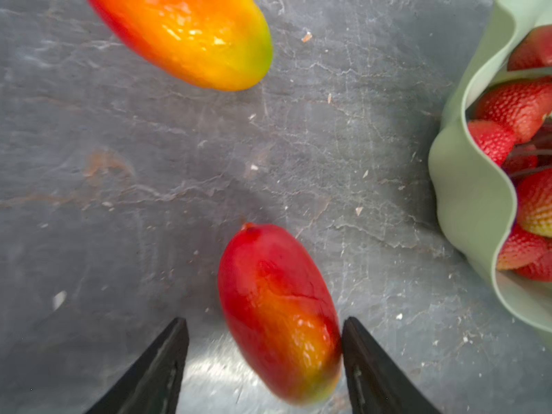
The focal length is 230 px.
### If the image were mistakenly rotated a full 360 degrees, which side of centre would the pale green fruit bowl at pixel column 477, row 203 land on, left or right?
right

### Because of the big orange-red strawberry at pixel column 518, row 104, which side of the frame is the risky lane, right or left?
right

### If the camera panned left, would the big orange-red strawberry at pixel column 518, row 104's distance from the centre of the view grow?
yes

